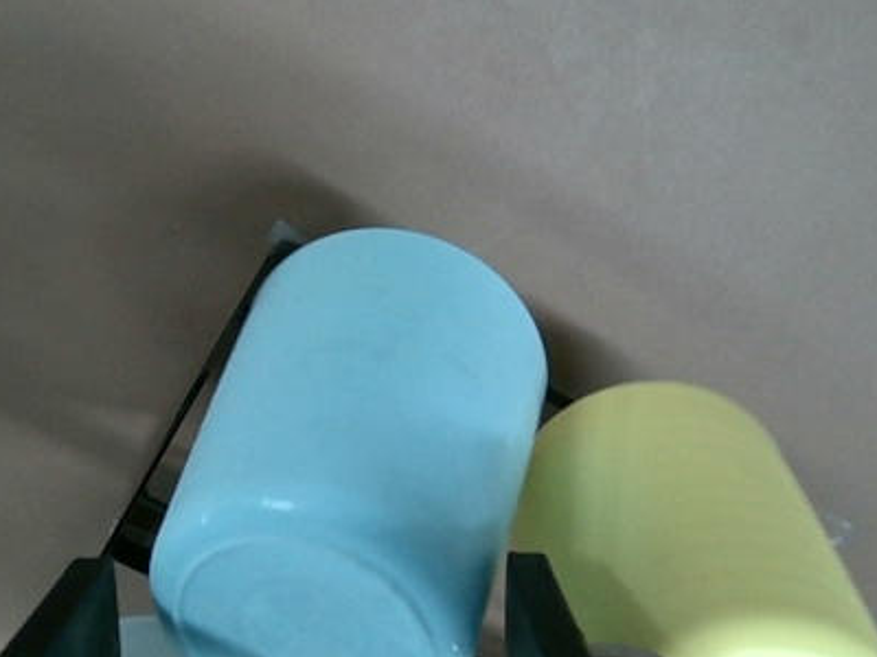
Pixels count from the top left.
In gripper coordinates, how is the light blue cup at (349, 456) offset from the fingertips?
8 mm to the right, 31 mm up, 17 mm back.

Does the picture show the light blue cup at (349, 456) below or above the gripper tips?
Above.

